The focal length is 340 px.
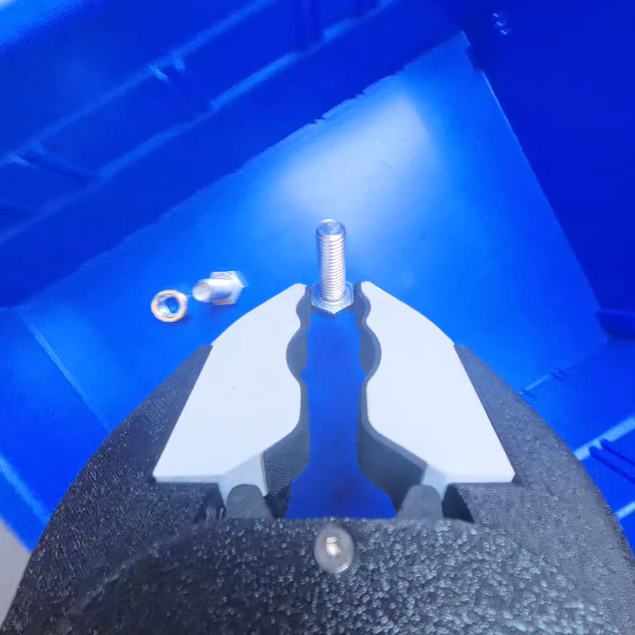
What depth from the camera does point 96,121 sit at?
4.03 inches

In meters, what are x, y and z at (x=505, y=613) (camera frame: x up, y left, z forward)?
(-0.037, -0.024, 0.043)

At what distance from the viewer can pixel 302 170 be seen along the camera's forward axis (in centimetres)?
17.1

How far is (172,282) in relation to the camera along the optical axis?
0.585 ft

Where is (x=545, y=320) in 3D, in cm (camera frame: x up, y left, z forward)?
(-0.1, -12.8, 18.4)

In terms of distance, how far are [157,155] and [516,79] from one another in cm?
16.1

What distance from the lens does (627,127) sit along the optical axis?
4.75 inches

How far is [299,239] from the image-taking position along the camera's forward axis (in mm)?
176

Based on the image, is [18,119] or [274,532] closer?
[274,532]

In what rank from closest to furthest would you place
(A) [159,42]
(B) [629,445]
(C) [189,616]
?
(C) [189,616] < (A) [159,42] < (B) [629,445]

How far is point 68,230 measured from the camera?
5.62 inches

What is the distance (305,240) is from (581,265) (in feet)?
0.495

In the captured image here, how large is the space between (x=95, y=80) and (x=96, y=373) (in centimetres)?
14.2

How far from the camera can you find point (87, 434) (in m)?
0.177

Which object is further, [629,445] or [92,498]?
[629,445]

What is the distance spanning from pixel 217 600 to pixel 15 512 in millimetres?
147

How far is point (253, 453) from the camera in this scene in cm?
6.8

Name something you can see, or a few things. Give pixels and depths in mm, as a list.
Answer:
- bolt [330,259]: 111 mm
